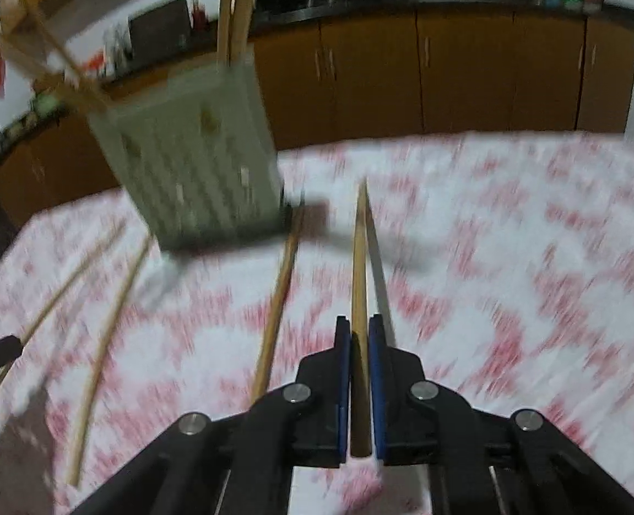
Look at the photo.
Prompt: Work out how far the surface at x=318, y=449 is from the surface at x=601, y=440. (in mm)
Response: 158 millimetres

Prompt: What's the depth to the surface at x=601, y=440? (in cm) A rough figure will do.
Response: 11 centimetres

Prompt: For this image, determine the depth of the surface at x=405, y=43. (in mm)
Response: 1102 millimetres

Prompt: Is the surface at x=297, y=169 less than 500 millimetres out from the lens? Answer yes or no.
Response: yes

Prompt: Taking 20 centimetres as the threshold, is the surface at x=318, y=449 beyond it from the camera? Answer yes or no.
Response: no

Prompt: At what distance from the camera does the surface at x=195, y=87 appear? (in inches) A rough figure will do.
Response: 8 inches

